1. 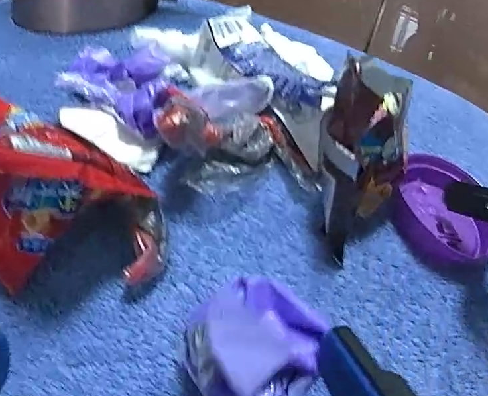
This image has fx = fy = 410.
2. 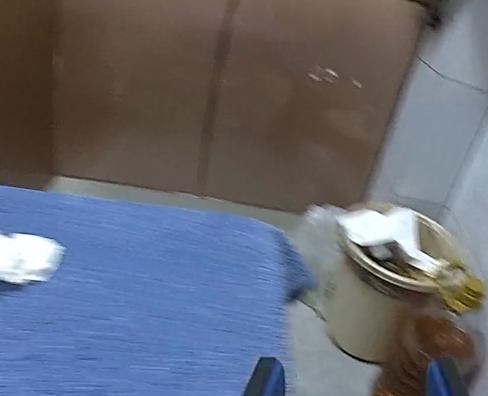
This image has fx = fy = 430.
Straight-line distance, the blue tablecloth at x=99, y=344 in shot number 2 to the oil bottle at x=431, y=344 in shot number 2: 58.3 cm.
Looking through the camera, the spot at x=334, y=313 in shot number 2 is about 88.4 cm away.
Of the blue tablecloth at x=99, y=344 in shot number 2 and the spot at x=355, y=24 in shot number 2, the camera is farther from the spot at x=355, y=24 in shot number 2.
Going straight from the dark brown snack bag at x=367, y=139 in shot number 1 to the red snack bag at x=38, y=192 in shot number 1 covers 14.1 cm.
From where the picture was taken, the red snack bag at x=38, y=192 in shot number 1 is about 14.7 cm away.
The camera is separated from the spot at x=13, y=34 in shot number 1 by 31.1 cm.
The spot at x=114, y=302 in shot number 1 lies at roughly 16.2 cm from the camera.
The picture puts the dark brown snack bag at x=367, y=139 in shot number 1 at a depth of 17.6 cm.
